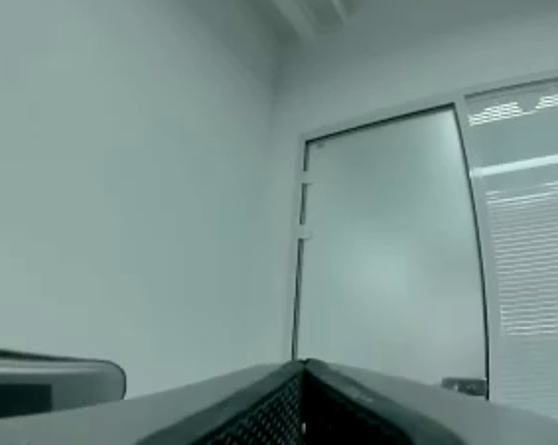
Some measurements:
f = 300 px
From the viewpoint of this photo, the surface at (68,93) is 37.3 in away.
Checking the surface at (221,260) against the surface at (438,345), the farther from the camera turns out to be the surface at (221,260).
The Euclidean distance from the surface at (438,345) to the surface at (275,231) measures 40.9 in.
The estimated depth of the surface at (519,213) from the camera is 39.8 in.
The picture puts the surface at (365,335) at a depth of 49.8 in.
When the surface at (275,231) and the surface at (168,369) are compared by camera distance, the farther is the surface at (275,231).
